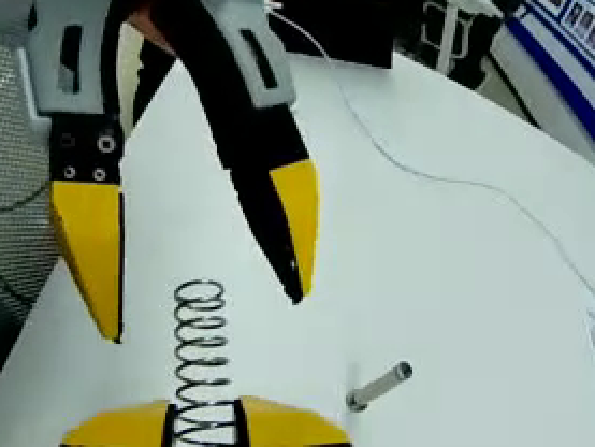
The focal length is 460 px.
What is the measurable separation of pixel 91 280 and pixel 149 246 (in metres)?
0.194

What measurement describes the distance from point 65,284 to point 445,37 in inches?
86.10

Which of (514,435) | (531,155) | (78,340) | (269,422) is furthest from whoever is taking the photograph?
(531,155)

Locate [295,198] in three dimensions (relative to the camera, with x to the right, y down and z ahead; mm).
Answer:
(-1, -8, 157)

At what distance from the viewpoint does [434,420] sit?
31.5cm

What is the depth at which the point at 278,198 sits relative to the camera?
0.154m

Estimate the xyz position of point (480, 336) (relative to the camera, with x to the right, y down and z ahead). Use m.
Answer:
(0.173, 0.105, 0.391)

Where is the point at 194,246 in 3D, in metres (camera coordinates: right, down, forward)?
(-0.076, 0.017, 0.328)

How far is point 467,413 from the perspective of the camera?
0.330m

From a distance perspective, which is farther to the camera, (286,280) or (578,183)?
(578,183)

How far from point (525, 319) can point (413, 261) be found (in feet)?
0.505

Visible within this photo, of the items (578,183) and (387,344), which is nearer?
(387,344)

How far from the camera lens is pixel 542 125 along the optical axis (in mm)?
3096

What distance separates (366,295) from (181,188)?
175 mm

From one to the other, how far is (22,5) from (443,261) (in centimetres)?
42.1

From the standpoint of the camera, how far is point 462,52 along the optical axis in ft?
7.463

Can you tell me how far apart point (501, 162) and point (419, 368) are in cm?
43.3

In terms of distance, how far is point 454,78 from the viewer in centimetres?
249.5

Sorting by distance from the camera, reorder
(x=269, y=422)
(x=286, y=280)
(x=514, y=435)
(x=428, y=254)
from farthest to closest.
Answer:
(x=428, y=254) > (x=514, y=435) > (x=286, y=280) > (x=269, y=422)

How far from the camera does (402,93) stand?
65.9 cm

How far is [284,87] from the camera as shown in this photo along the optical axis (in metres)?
0.164

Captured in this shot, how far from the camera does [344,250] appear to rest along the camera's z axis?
389 millimetres

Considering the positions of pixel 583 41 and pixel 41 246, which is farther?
pixel 583 41
